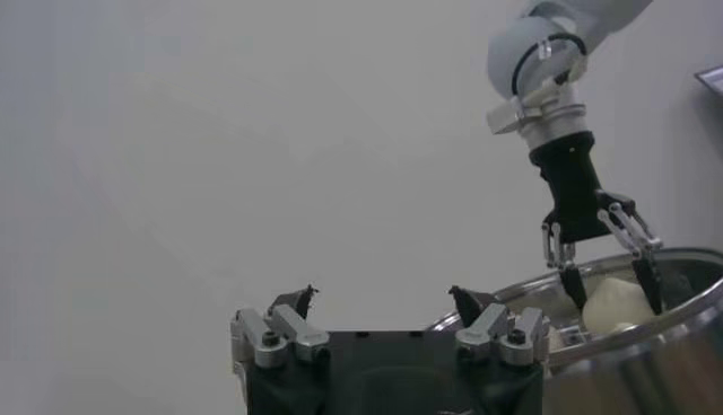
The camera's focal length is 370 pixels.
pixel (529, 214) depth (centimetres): 76.3
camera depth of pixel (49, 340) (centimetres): 65.1
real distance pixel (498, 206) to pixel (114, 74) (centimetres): 80.9
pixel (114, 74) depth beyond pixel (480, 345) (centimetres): 57.4
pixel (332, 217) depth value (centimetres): 72.2
